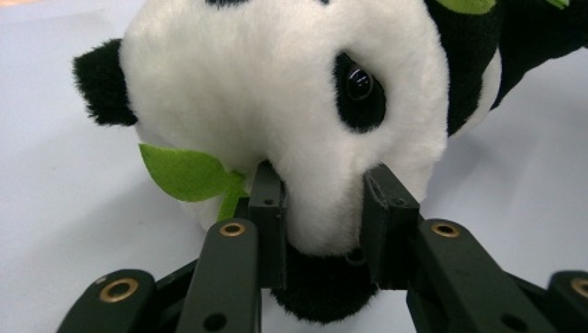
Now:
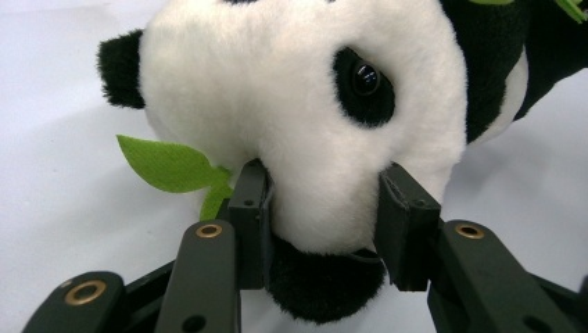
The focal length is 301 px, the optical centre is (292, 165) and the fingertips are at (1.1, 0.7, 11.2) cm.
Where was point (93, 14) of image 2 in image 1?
[90, 22]
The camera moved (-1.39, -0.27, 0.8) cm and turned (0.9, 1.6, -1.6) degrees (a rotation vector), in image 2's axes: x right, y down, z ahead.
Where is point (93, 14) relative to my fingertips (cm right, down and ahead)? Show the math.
Match in image 1: (90, 22)
Lens distortion: small
With the camera's turn undone = (90, 22) rotated by (-0.9, -1.6, 1.6) degrees = (83, 19)
Parallax in x = 83 - 93 = -10 px
Pixels from centre = 83 - 292 = -209 px
Depth = (focal length * move right - pixels from centre * move ahead) / parallax = (301 * (-1.39) - (-209) * 0.8) / (-10) = (-418.39 - (-167.2)) / (-10) = -251.19 / (-10) = 25.1 cm
Right of the camera ≈ -16.8 cm
Down from the camera ≈ -12.8 cm
From the fingertips = (right, down, depth) - fingertips = (-16.8, -12.8, 25.1) - (1.1, 0.7, 11.2) = (-17.9, -13.5, 13.9) cm
Would the fingertips close on that exact spot? no
